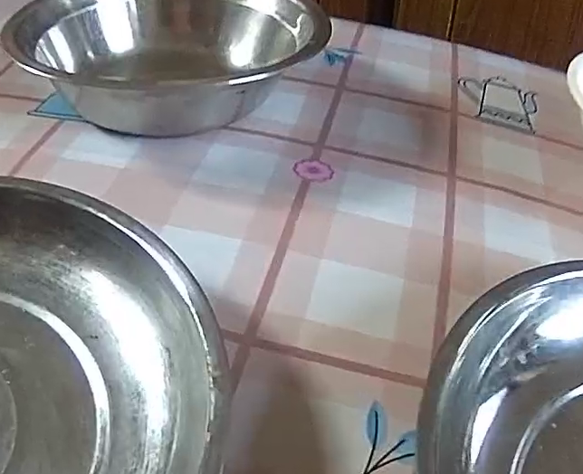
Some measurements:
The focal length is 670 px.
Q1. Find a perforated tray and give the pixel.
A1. I can't spot any perforated tray.

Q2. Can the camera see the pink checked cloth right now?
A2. Yep

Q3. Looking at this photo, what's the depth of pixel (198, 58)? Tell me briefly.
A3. Estimated at 37.7 centimetres.

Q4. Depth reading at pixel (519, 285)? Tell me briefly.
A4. I'd estimate 23.0 centimetres.

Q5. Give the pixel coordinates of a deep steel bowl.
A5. (165, 52)

